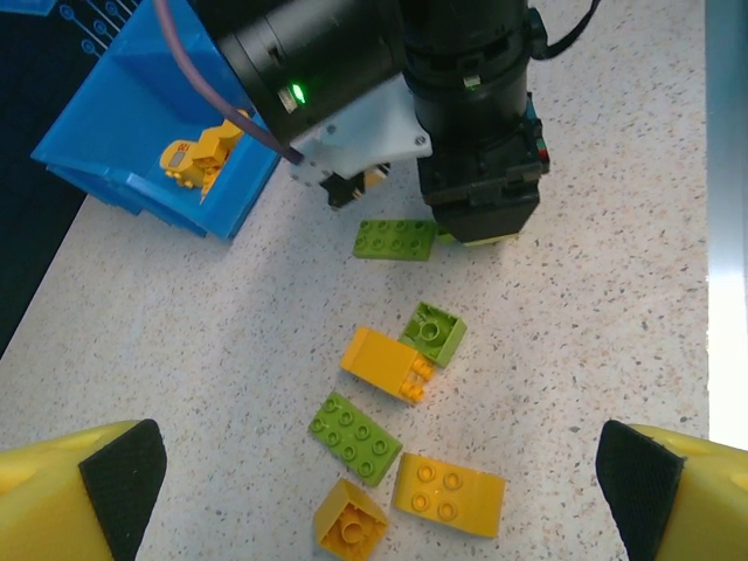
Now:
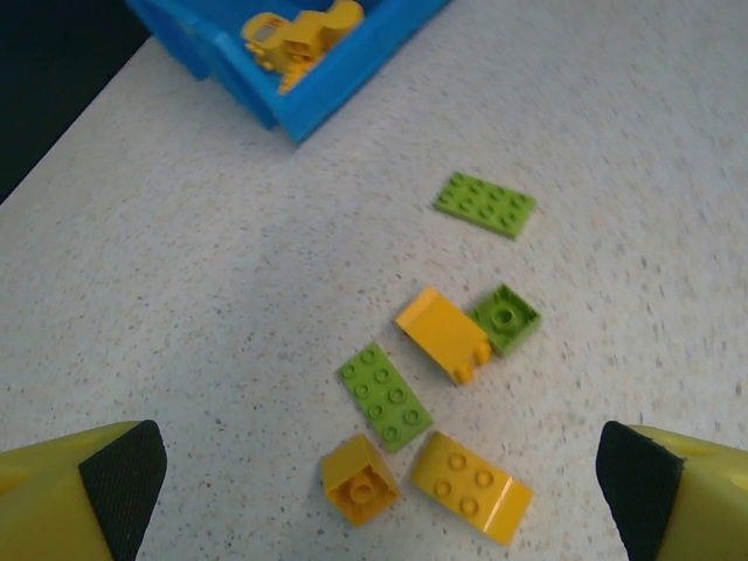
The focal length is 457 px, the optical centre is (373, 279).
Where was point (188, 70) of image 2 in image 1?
[124, 210]
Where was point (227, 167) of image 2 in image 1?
[176, 281]
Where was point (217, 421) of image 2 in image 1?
[218, 512]
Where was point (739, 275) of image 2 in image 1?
[615, 226]
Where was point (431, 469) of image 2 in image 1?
[406, 488]
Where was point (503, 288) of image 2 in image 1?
[423, 306]
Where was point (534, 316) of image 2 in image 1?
[455, 321]
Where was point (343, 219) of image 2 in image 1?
[282, 292]
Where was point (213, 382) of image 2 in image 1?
[206, 478]
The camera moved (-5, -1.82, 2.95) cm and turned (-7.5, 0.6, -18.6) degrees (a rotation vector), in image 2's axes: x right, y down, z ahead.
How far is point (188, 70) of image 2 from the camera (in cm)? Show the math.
Match in image 1: (124, 210)
Lens distortion: small
Without the rotation = (124, 210) rotated by (7.5, -0.6, 18.6) degrees = (154, 66)
Parallax in x = 154 - 188 = -34 px
Pixels from centre = 154 - 373 = -219 px
Depth = (focal length * move right - pixels from centre * move ahead) / parallax = (457 * (-5) - (-219) * 2.95) / (-34) = (-2285 - (-646.05)) / (-34) = -1638.95 / (-34) = 48.2 cm
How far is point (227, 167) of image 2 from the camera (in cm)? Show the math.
Match in image 1: (176, 281)
Lens distortion: small
Without the rotation = (176, 281) rotated by (7.5, -0.6, 18.6) degrees = (187, 156)
Parallax in x = 187 - 227 = -40 px
Pixels from centre = 187 - 373 = -186 px
Depth = (focal length * move right - pixels from centre * move ahead) / parallax = (457 * (-5) - (-186) * 2.95) / (-40) = (-2285 - (-548.7)) / (-40) = -1736.3 / (-40) = 43.4 cm
